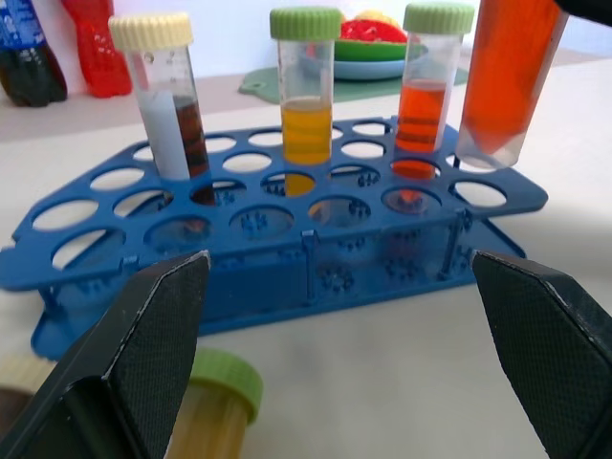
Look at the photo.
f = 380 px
Q1. What is the range offset of the spot at 403,312 behind the spot at 315,363?
A) 1.3 centimetres
B) 2.5 centimetres
A1. B) 2.5 centimetres

Q2. What is the range offset of the spot at 32,78 behind the spot at 165,165?
A) 26.6 centimetres
B) 37.7 centimetres
A2. A) 26.6 centimetres

Q3. What is the range offset of the spot at 307,288 behind the capped yellow tube at 214,416?
A) 13.1 centimetres
B) 6.0 centimetres
C) 8.8 centimetres
A3. B) 6.0 centimetres

Q4. What is the range offset of the spot at 387,374 behind the spot at 115,309?
A) 19.0 centimetres
B) 8.9 centimetres
A4. B) 8.9 centimetres

